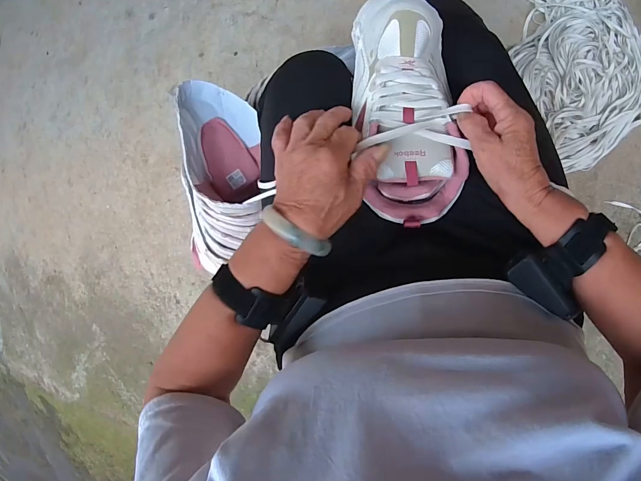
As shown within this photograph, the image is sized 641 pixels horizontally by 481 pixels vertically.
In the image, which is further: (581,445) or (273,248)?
(273,248)

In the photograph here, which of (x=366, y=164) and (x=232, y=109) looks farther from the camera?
(x=232, y=109)

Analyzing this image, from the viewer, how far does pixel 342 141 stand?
0.982 feet

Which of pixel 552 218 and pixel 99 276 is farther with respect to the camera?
pixel 99 276

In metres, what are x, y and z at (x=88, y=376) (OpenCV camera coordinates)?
(-0.926, 0.518, 1.184)

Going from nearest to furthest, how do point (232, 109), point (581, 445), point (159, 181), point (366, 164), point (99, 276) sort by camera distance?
point (581, 445) < point (366, 164) < point (232, 109) < point (159, 181) < point (99, 276)

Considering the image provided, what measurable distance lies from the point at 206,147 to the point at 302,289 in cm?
34.4

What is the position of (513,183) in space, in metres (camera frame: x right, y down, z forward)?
(0.153, -0.046, 0.265)

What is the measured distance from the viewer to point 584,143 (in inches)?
23.32

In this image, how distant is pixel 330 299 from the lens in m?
0.341

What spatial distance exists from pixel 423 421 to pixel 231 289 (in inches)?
7.19

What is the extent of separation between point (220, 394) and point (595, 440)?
0.953 ft

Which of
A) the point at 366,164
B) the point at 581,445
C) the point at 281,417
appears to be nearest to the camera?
the point at 581,445

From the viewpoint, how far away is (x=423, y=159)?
33.5cm

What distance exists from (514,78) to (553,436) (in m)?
0.389

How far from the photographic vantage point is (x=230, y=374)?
0.307 meters

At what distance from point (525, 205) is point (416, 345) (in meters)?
0.144

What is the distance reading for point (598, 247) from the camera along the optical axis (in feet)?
0.755

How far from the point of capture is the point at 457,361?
0.210 m

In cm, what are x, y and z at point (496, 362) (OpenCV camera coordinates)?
(10.7, 7.6, 20.2)

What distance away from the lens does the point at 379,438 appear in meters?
0.180

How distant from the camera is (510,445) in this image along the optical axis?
15.7 centimetres

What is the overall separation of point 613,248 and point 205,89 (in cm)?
57.6
